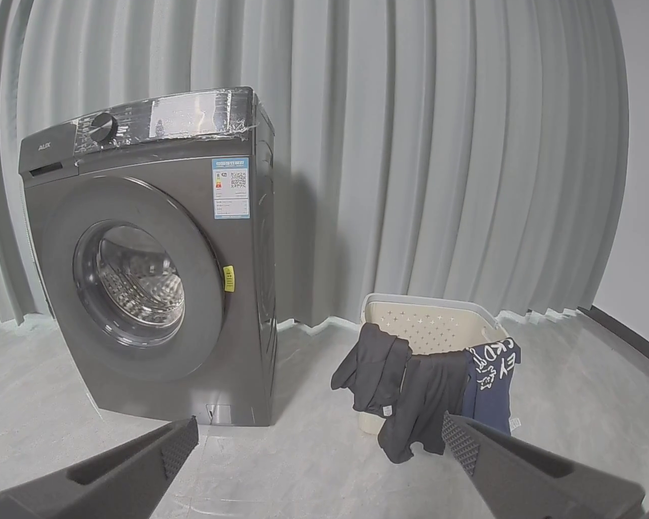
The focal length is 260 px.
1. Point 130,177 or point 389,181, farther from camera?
point 389,181
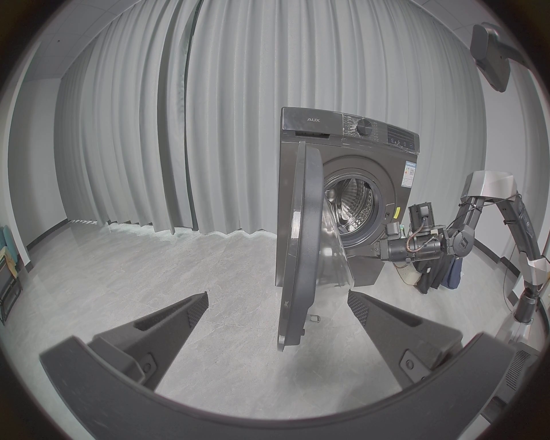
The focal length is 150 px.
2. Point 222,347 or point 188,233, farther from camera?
point 188,233
